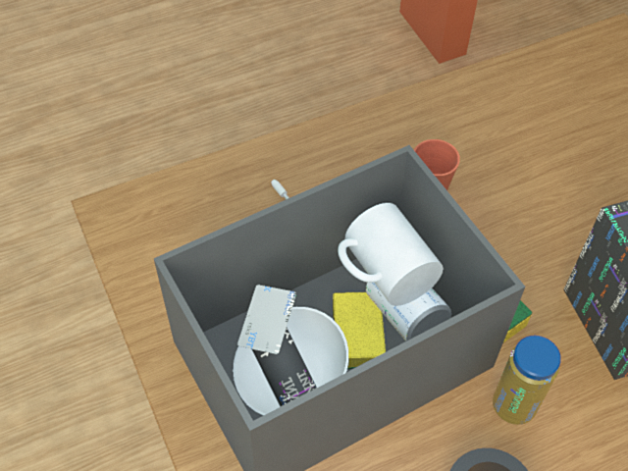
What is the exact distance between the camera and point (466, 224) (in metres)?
1.158

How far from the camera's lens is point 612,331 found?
1244 mm

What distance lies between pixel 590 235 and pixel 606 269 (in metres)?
0.052

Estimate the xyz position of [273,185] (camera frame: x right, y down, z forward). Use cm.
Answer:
(-6.6, -8.0, 145.6)

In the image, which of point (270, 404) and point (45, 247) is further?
point (45, 247)

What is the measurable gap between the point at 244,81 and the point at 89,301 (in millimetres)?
815

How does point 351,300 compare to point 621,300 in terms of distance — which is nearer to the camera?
point 621,300

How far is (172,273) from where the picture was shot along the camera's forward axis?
1.152 metres

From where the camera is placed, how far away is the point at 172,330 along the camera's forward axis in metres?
1.259

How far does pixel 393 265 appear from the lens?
45.05 inches

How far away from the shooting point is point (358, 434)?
3.931ft

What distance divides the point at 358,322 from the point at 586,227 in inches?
16.54

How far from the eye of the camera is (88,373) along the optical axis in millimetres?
2079

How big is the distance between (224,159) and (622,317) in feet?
2.213

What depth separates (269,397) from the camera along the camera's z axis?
1.241 meters

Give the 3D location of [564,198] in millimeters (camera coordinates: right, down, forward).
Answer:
(406, -60, 1459)
